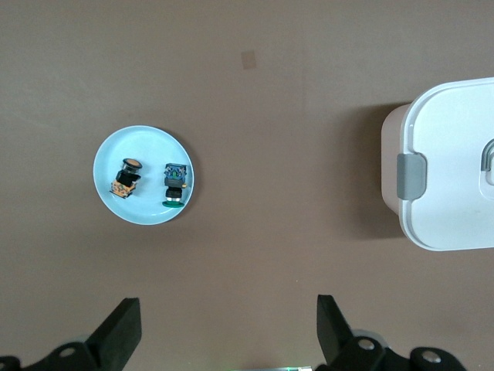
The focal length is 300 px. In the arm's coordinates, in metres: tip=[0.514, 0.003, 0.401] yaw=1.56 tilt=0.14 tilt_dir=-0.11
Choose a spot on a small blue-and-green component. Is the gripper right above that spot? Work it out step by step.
Small blue-and-green component: at (175, 184)
Spot straight below the gripper: (246, 172)
Gap right in the image ~ -0.127 m
Gap up in the image ~ -0.013 m
Image right, in the arm's axes = (cos(yaw), sin(yaw)) = (cos(1.56), sin(1.56)) = (0.011, 1.000)
Image up, in the arm's axes = (-sin(yaw), cos(yaw)) = (-1.000, 0.011)
Move = gap right * image right + gap up * image up = -0.127 * (0.011, 1.000) + (-0.013) * (-1.000, 0.011) = (0.012, -0.127) m
Target = tip + move = (0.514, 0.003) + (0.012, -0.127) = (0.526, -0.124) m
Length of the move = sqrt(0.012**2 + (-0.127)**2) = 0.128 m
Lined up (within 0.02 m)? 0.128 >= 0.02, so no
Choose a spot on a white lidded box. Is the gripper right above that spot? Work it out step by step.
White lidded box: at (451, 162)
Spot straight below the gripper: (246, 172)
Gap right in the image ~ 0.278 m
Gap up in the image ~ 0.035 m
Image right, in the arm's axes = (cos(yaw), sin(yaw)) = (cos(1.56), sin(1.56)) = (0.011, 1.000)
Image up, in the arm's axes = (-sin(yaw), cos(yaw)) = (-1.000, 0.011)
Move = gap right * image right + gap up * image up = 0.278 * (0.011, 1.000) + 0.035 * (-1.000, 0.011) = (-0.032, 0.278) m
Target = tip + move = (0.514, 0.003) + (-0.032, 0.278) = (0.482, 0.281) m
Length of the move = sqrt((-0.032)**2 + 0.278**2) = 0.280 m
Lined up (within 0.02 m)? 0.280 >= 0.02, so no
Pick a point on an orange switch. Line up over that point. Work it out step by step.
Orange switch: at (126, 177)
Spot straight below the gripper: (246, 172)
Gap right in the image ~ -0.213 m
Gap up in the image ~ 0.002 m
Image right, in the arm's axes = (cos(yaw), sin(yaw)) = (cos(1.56), sin(1.56)) = (0.011, 1.000)
Image up, in the arm's axes = (-sin(yaw), cos(yaw)) = (-1.000, 0.011)
Move = gap right * image right + gap up * image up = -0.213 * (0.011, 1.000) + 0.002 * (-1.000, 0.011) = (-0.004, -0.213) m
Target = tip + move = (0.514, 0.003) + (-0.004, -0.213) = (0.510, -0.210) m
Length of the move = sqrt((-0.004)**2 + (-0.213)**2) = 0.213 m
Lined up before the move (within 0.02 m)? 0.213 >= 0.02, so no
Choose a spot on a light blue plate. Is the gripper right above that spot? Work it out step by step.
Light blue plate: at (147, 143)
Spot straight below the gripper: (246, 172)
Gap right in the image ~ -0.180 m
Gap up in the image ~ 0.058 m
Image right, in the arm's axes = (cos(yaw), sin(yaw)) = (cos(1.56), sin(1.56)) = (0.011, 1.000)
Image up, in the arm's axes = (-sin(yaw), cos(yaw)) = (-1.000, 0.011)
Move = gap right * image right + gap up * image up = -0.180 * (0.011, 1.000) + 0.058 * (-1.000, 0.011) = (-0.060, -0.179) m
Target = tip + move = (0.514, 0.003) + (-0.060, -0.179) = (0.454, -0.176) m
Length of the move = sqrt((-0.060)**2 + (-0.179)**2) = 0.189 m
Lined up (within 0.02 m)? 0.189 >= 0.02, so no
